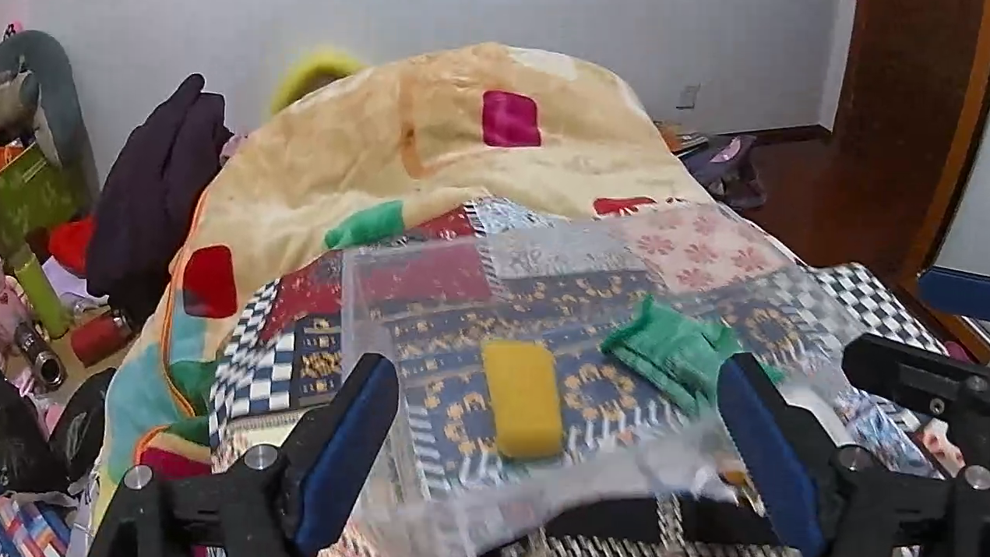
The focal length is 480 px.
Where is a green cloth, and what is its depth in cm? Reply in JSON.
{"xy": [681, 354], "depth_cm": 26.1}
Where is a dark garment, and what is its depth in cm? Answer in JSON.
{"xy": [167, 163], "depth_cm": 54.6}
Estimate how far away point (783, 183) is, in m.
1.75
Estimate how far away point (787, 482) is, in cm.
7.0
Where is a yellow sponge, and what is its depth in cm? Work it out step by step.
Location: (521, 382)
Edge pixels: (490, 403), (558, 392)
Size in the image = sqrt((558 - 490)^2 + (403 - 392)^2) = 69 px
True size ≈ 3.4 cm
Depth = focal length * true size / size in the image = 480 * 3.4 / 69 = 23.7 cm
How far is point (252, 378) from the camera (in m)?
0.25
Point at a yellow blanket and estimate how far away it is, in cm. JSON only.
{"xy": [435, 132], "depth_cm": 61.9}
